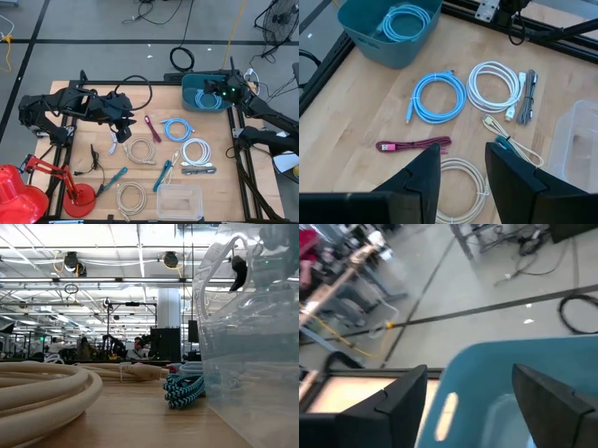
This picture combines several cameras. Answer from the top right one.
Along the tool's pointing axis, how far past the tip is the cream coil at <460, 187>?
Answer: around 256 mm
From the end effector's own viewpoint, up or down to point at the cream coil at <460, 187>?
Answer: down
